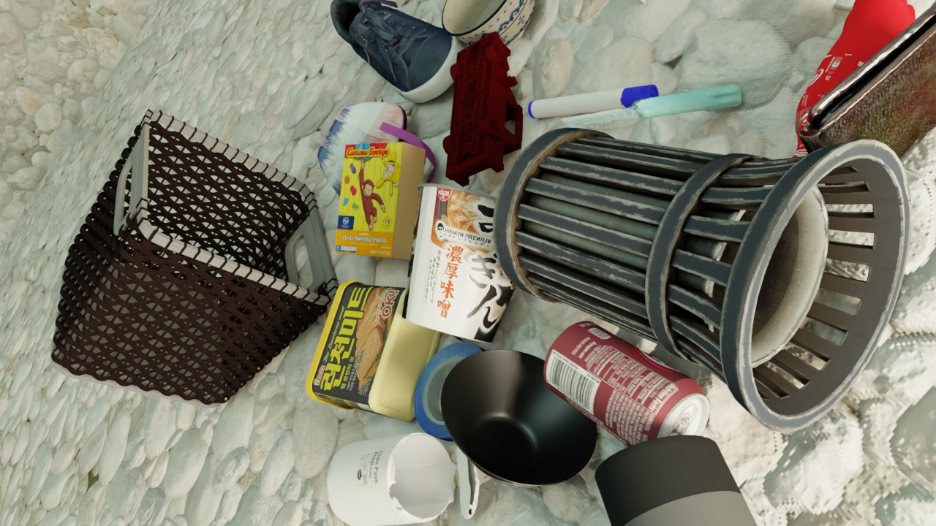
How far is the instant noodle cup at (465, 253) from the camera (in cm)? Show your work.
Edge pixels: (458, 188), (459, 338)
True size ≈ 13.9 cm
Size in pixels = sqrt((459 - 458)^2 + (338 - 188)^2) = 150 px
Focal length ≈ 670 px
Depth = focal length * true size / size in pixels = 670 * 13.9 / 150 = 62.1 cm
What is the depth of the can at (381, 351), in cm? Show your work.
Edge pixels: (394, 286), (353, 409)
True size ≈ 13.2 cm
Size in pixels = sqrt((394 - 353)^2 + (409 - 286)^2) = 130 px
Depth = focal length * true size / size in pixels = 670 * 13.2 / 130 = 68.0 cm
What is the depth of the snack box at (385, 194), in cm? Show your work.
Edge pixels: (380, 143), (380, 257)
True size ≈ 13.1 cm
Size in pixels = 257 - 143 = 114 px
Depth = focal length * true size / size in pixels = 670 * 13.1 / 114 = 77.0 cm
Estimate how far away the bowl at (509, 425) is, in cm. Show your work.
Edge pixels: (444, 424), (596, 424)
True size ≈ 12.0 cm
Size in pixels = 596 - 444 = 152 px
Depth = focal length * true size / size in pixels = 670 * 12.0 / 152 = 52.9 cm
